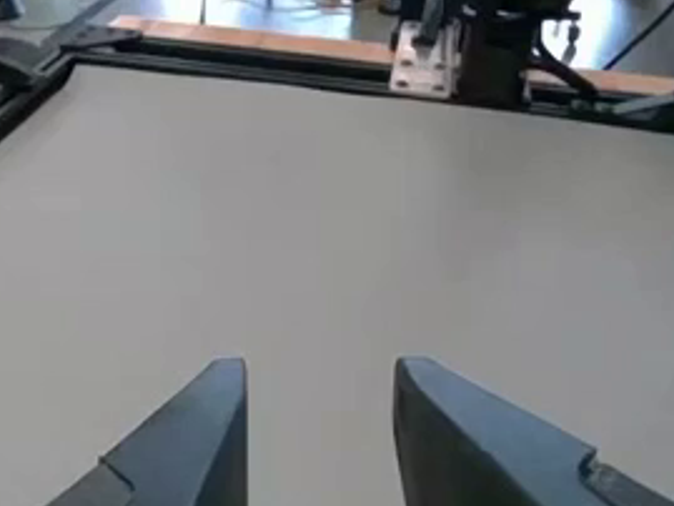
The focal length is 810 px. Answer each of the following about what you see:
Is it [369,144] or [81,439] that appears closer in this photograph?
[81,439]

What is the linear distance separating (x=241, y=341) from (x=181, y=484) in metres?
0.35

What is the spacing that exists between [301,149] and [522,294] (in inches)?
8.05

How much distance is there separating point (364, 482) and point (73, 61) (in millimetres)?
495

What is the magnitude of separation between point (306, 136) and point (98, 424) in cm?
32.1

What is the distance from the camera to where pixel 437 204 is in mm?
551

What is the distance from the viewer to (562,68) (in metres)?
0.69

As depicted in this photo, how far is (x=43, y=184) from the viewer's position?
52.4cm

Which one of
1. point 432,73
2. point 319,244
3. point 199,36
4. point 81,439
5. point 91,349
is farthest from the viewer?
point 199,36

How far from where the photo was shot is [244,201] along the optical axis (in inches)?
20.79

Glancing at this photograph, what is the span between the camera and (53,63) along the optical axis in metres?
0.68

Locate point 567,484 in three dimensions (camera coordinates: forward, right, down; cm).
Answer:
(7.2, 2.0, 2.0)

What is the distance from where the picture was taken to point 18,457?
1.095 ft

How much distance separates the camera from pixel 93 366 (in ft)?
1.27

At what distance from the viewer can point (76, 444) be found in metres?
0.34

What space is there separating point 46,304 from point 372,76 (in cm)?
40.0

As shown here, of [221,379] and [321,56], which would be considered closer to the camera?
[221,379]

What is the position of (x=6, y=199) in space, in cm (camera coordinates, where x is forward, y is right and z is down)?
(50.5, -21.4, -3.5)

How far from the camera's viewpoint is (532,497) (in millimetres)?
69

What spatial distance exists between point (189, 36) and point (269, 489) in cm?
57.7

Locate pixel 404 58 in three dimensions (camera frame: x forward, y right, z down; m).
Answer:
(0.740, 0.058, -0.173)

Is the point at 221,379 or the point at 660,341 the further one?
the point at 660,341

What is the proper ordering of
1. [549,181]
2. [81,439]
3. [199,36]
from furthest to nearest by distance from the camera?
[199,36] → [549,181] → [81,439]
